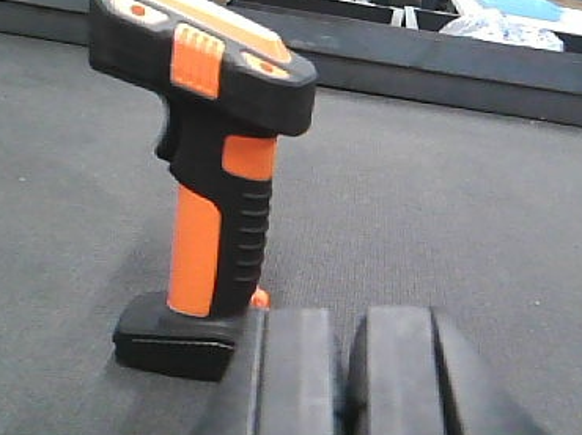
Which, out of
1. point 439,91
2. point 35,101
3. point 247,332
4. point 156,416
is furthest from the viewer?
point 439,91

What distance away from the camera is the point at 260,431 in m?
0.09

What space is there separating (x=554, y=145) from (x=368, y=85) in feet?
0.77

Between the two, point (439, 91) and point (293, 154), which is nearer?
point (293, 154)

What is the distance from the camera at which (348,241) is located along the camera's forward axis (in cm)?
56.4

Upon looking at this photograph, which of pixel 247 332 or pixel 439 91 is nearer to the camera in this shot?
pixel 247 332

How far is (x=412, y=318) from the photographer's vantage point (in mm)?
104

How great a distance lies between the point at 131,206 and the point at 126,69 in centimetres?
25.9

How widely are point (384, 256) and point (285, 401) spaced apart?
0.46 meters

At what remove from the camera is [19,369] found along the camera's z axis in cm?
39.0

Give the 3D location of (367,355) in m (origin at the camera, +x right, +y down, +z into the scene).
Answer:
(0.009, 0.017, 0.097)

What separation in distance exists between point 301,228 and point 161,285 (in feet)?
0.45

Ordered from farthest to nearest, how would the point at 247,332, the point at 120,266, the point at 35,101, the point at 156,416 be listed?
the point at 35,101, the point at 120,266, the point at 156,416, the point at 247,332

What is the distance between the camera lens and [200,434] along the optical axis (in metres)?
0.09

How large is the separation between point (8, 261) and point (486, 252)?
1.082 feet

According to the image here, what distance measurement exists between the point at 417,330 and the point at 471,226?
52.9cm

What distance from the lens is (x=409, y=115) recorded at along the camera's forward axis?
2.866 feet

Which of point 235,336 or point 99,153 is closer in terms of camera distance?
point 235,336

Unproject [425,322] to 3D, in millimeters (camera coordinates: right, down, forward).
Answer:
(18, 14, 104)

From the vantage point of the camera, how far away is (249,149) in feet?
1.14

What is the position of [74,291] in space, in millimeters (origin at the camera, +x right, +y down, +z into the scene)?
(-124, 42, 460)

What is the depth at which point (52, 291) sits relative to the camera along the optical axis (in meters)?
0.46

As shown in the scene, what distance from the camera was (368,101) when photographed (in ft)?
2.97
